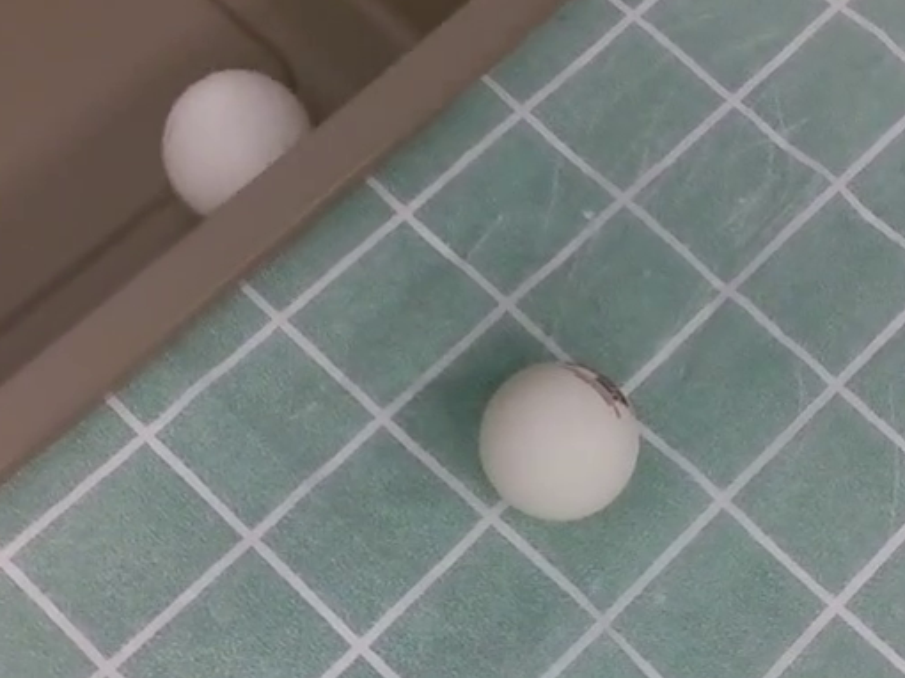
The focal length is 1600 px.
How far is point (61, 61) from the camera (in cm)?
43.9
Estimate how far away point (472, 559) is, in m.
0.40
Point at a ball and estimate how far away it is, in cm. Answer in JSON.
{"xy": [556, 419], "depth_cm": 37.8}
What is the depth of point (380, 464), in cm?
41.0
